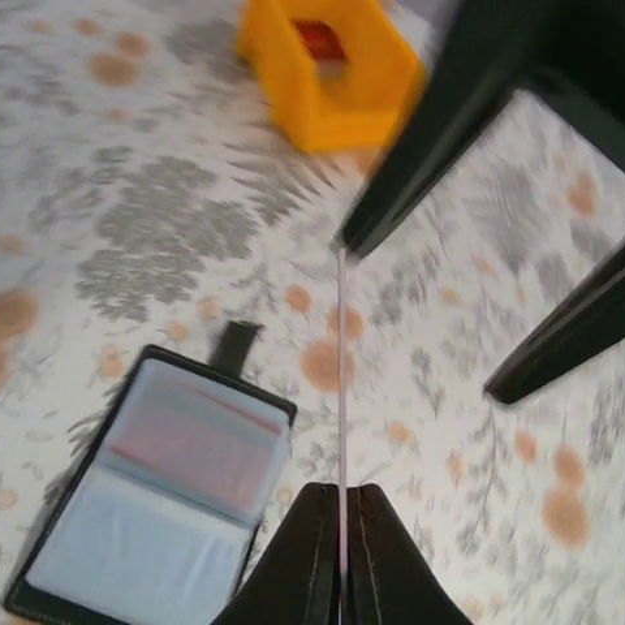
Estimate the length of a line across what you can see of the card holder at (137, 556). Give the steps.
True span: about 10.2 cm
Opposite edges: (74, 474), (248, 550)
Span in pixels = sqrt((248 - 74)^2 + (550 - 474)^2) = 190 px
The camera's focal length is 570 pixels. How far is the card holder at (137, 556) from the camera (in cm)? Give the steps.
Depth = focal length * true span / span in pixels = 570 * 10.2 / 190 = 30.6 cm
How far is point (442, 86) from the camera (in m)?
0.112
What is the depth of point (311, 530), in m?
0.073
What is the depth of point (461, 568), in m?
0.356
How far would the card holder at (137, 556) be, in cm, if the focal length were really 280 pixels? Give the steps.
Depth = focal length * true span / span in pixels = 280 * 10.2 / 190 = 15.0 cm
